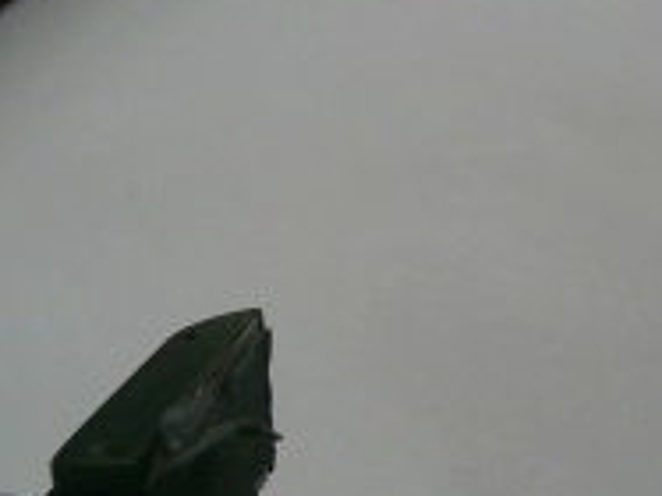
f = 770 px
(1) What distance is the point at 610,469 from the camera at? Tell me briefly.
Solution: The point at 610,469 has a depth from the camera of 17.1 cm.
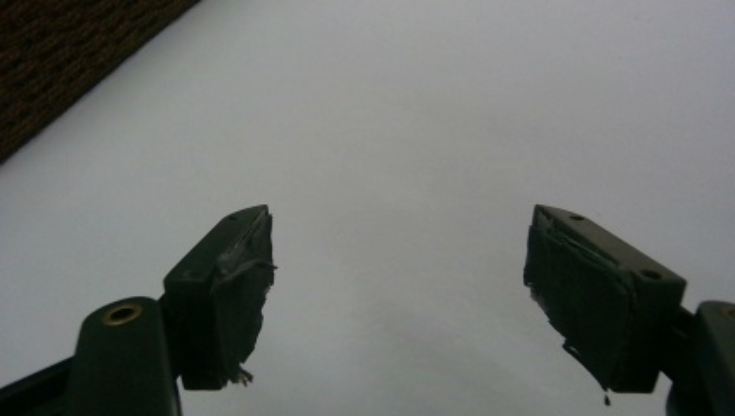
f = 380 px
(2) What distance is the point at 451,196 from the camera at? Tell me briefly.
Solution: The point at 451,196 has a depth from the camera of 20.4 cm.
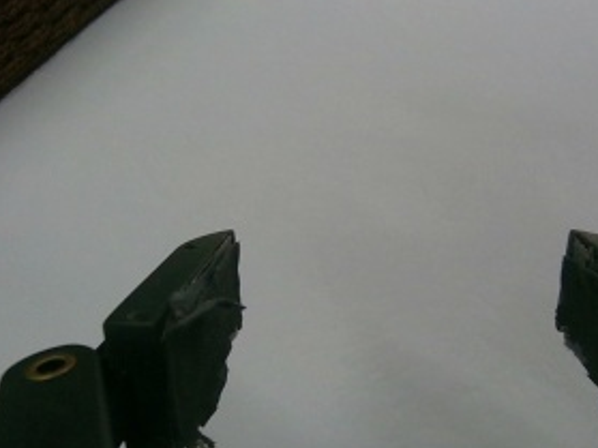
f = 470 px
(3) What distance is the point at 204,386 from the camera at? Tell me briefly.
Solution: The point at 204,386 has a depth from the camera of 8.2 cm.
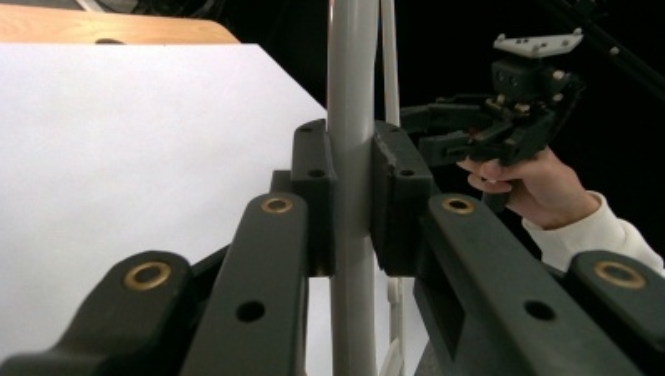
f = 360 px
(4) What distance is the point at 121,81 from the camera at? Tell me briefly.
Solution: The point at 121,81 has a depth from the camera of 40.0 cm.
